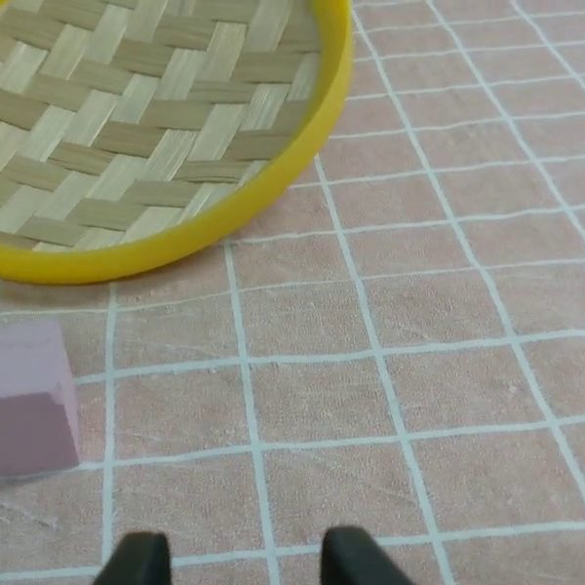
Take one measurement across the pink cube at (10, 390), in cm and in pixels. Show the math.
True size ≈ 4.8 cm
Opposite edges: (0, 326), (25, 474)
Size in pixels = √((25 − 0)² + (474 − 326)²) = 150 px
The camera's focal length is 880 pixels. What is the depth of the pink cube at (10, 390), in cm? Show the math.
Distance = focal length × true size ÷ size in pixels = 880 × 4.8 ÷ 150 = 28.2 cm
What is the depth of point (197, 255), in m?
0.368
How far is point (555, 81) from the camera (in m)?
0.460
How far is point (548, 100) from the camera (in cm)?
44.5
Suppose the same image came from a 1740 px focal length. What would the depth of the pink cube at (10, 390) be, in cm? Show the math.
Distance = focal length × true size ÷ size in pixels = 1740 × 4.8 ÷ 150 = 55.7 cm
